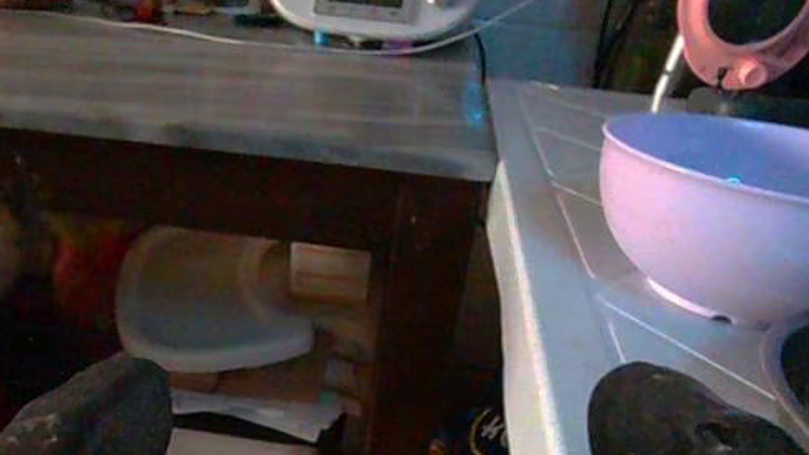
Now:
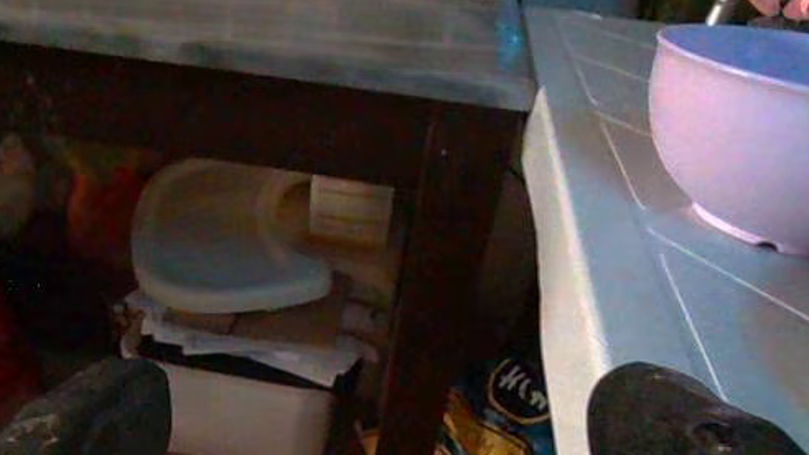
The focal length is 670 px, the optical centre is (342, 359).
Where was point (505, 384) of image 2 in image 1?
[486, 434]
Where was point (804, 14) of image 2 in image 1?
[743, 83]
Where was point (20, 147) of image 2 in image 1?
[6, 215]
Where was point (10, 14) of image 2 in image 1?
[0, 100]
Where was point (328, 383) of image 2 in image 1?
[312, 438]
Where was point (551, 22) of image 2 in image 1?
[512, 94]
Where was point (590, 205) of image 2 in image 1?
[544, 275]
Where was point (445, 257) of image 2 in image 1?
[419, 317]
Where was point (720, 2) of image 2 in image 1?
[667, 72]
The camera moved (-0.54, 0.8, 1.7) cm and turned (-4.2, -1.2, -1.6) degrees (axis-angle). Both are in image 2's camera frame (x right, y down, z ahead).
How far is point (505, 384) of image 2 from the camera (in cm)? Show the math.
In image 1: (486, 434)
Lens distortion: small
Corrected for the turn = (486, 434) rotated by (4.2, 1.2, 1.6) degrees = (498, 389)
Shift in x = 498 − 505 = -7 px, too small to triangulate
Depth by eye ≈ 90.0 cm
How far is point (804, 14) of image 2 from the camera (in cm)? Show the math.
In image 1: (743, 83)
Lens distortion: small
Corrected for the turn = (743, 83) rotated by (4.2, 1.2, 1.6) degrees = (785, 32)
Shift in x = 785 − 804 = -19 px
Pixels from centre = 785 − 342 = 443 px
Depth = (focal length × move right − pixels from centre × move ahead) ÷ shift = (670 × (-0.54) − 443 × 1.7) ÷ (-19) = (-361.8 − 753.1) ÷ (-19) = -1114.9 ÷ (-19) = 58.7 cm
